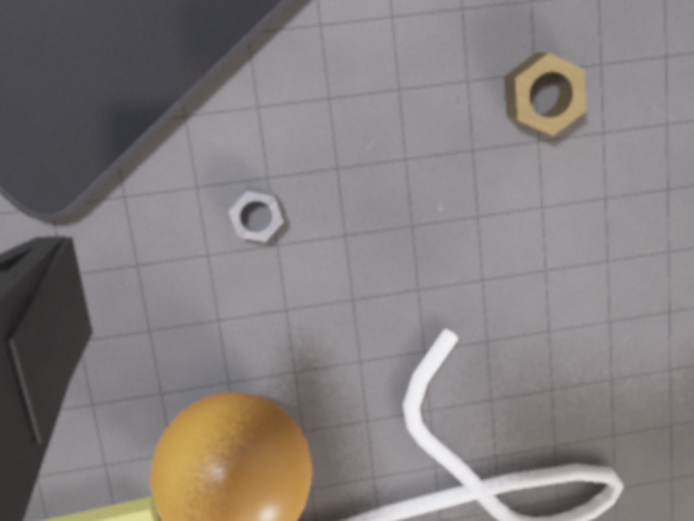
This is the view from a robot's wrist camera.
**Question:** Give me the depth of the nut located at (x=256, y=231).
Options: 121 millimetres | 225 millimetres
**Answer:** 225 millimetres

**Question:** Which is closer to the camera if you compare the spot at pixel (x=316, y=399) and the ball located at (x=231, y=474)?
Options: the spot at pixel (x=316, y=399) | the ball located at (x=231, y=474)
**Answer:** the ball located at (x=231, y=474)

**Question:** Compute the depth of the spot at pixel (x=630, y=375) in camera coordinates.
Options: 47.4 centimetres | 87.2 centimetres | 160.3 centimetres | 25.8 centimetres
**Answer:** 25.8 centimetres

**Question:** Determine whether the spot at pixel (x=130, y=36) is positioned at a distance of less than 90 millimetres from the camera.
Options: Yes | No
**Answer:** No

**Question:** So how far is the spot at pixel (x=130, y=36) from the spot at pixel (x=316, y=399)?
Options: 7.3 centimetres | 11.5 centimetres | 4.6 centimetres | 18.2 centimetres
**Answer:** 11.5 centimetres

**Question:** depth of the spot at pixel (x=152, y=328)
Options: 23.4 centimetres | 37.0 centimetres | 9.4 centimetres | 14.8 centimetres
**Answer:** 23.4 centimetres

